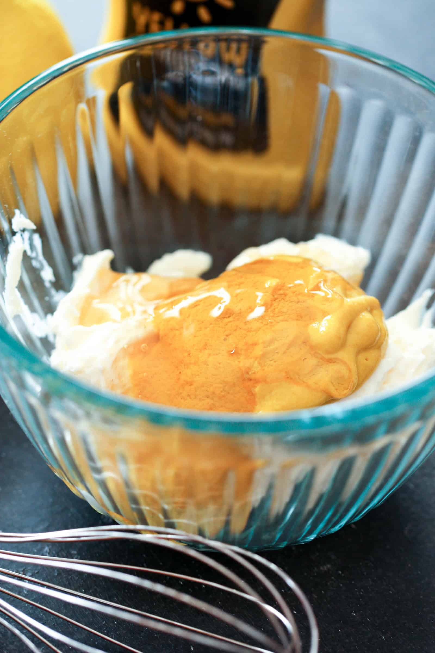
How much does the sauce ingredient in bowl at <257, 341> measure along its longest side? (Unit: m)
approx. 0.086m
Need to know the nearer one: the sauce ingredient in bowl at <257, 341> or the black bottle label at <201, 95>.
the sauce ingredient in bowl
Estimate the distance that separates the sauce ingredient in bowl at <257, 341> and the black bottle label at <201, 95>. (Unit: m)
approx. 0.118m
